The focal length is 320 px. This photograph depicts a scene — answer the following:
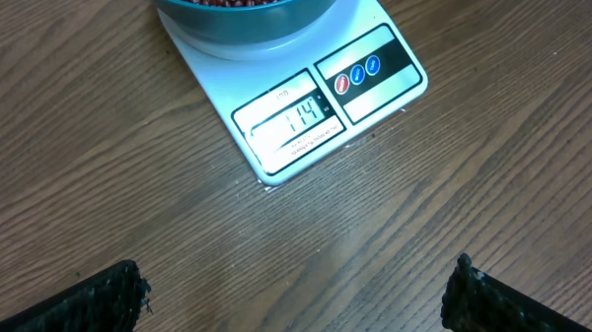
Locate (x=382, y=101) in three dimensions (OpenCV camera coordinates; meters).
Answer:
(0.065, -0.048, 0.240)

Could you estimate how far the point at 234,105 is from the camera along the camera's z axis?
0.764 feet

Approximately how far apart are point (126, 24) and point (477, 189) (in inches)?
12.34

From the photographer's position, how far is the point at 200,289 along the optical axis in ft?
0.752

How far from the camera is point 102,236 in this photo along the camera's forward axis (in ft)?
0.772

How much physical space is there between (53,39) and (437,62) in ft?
1.042

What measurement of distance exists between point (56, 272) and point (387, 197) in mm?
247

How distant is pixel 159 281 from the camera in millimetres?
230

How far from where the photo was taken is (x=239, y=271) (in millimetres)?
232

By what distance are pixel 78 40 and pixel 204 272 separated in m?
0.216

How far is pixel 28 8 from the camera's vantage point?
0.270 meters

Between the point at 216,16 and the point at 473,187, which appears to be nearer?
the point at 216,16

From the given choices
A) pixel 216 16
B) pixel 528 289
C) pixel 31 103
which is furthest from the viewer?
pixel 31 103

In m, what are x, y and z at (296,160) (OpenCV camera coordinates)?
(0.000, -0.004, 0.231)

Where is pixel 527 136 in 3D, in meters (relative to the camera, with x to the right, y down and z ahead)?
(0.185, -0.024, 0.252)

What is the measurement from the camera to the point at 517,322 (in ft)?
0.223

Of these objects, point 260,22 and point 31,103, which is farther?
point 31,103

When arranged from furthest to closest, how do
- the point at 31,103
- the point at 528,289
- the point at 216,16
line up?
the point at 31,103, the point at 528,289, the point at 216,16

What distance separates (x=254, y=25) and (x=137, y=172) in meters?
0.145

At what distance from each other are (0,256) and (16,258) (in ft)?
0.037

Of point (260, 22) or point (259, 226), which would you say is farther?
point (259, 226)

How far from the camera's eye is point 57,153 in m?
0.247

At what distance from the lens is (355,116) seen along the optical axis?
237mm
